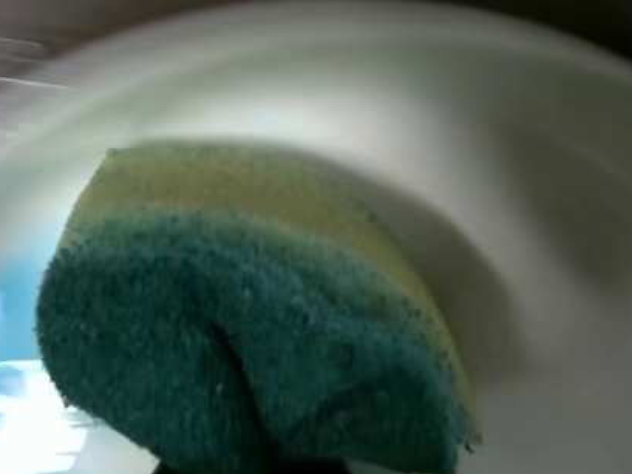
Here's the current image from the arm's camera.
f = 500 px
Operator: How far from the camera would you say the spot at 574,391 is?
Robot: 4.1 inches
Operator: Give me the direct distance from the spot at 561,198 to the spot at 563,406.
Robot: 1.7 inches
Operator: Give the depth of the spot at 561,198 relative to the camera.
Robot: 3.6 inches
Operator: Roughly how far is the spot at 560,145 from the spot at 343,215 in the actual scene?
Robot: 1.5 inches
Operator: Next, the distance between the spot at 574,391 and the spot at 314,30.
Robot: 3.4 inches
